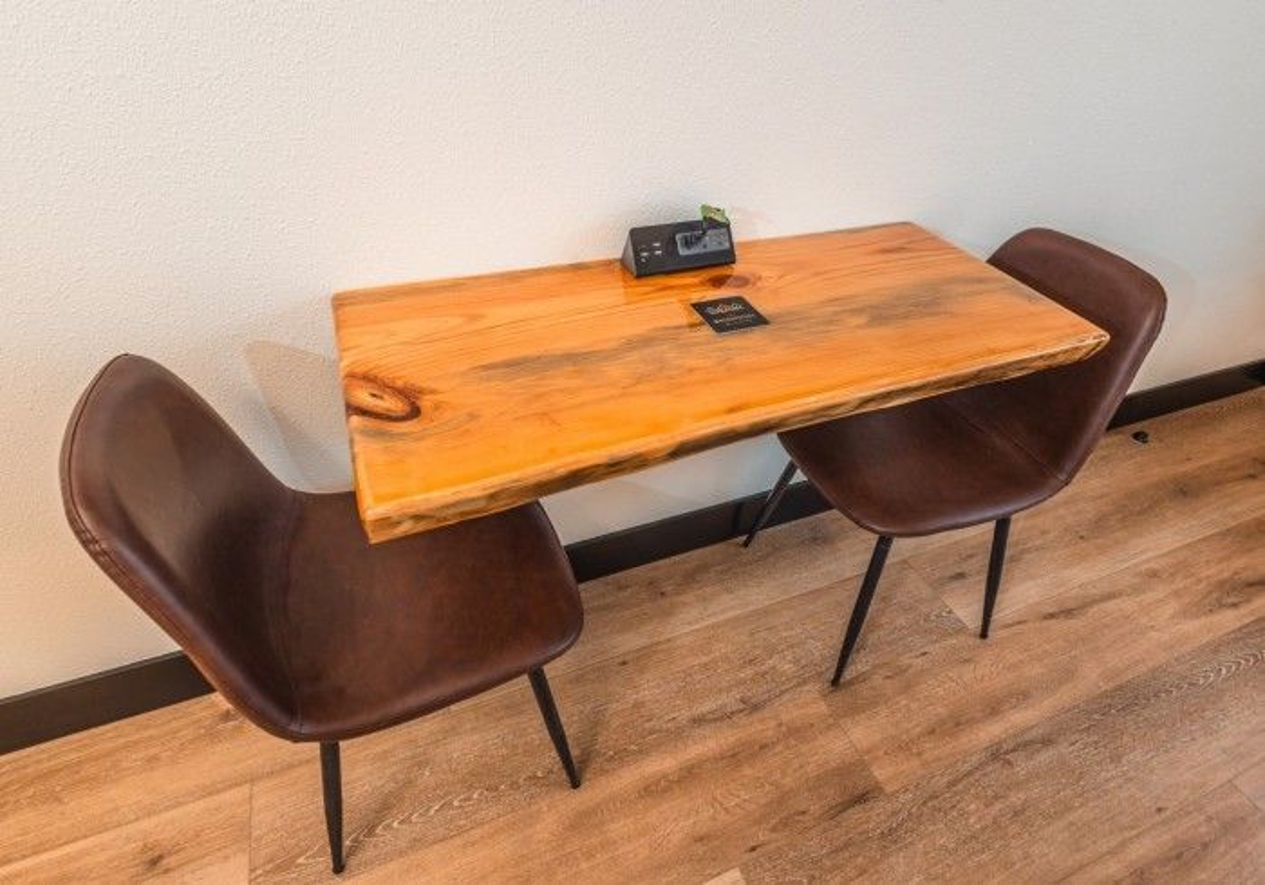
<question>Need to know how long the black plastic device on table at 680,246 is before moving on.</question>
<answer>17.8 cm</answer>
